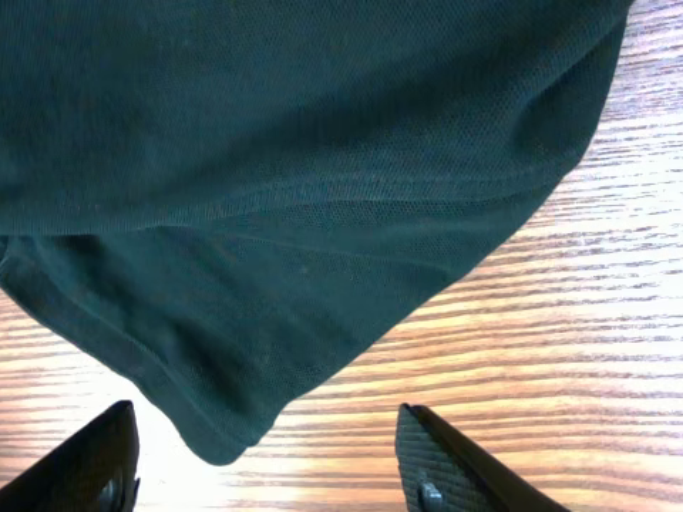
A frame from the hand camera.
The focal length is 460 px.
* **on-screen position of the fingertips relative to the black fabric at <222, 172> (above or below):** below
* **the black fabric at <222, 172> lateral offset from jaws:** left 16 millimetres
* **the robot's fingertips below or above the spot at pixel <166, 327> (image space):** below
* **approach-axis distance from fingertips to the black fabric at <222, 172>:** 62 millimetres
